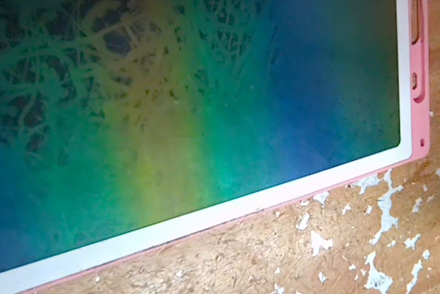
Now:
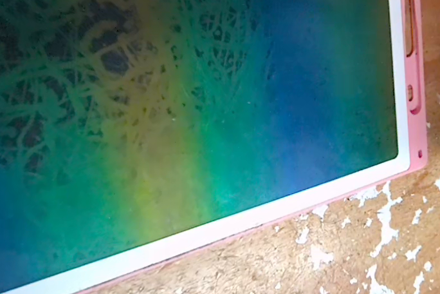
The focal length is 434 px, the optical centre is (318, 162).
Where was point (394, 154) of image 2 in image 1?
[396, 142]
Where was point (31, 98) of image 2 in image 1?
[33, 77]
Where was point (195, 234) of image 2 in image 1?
[196, 217]
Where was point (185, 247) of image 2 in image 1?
[186, 231]
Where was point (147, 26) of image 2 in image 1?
[150, 6]
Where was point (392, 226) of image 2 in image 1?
[392, 214]
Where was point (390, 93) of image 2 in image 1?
[394, 80]
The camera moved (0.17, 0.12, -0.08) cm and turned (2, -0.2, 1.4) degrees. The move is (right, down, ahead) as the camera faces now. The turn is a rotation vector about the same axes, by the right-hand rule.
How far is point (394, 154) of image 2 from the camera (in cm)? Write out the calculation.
In image 1: (396, 142)
Lens distortion: small
With the camera's turn undone = (396, 142) rotated by (-2, 0.2, -1.4) degrees = (397, 155)
Disparity in x = 397 - 394 = 3 px, too small to triangulate
Depth: about 25.4 cm
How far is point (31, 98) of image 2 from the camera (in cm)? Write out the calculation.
In image 1: (33, 77)
Lens distortion: small, but non-square pixels can throw off triangulation
Depth: about 15.3 cm
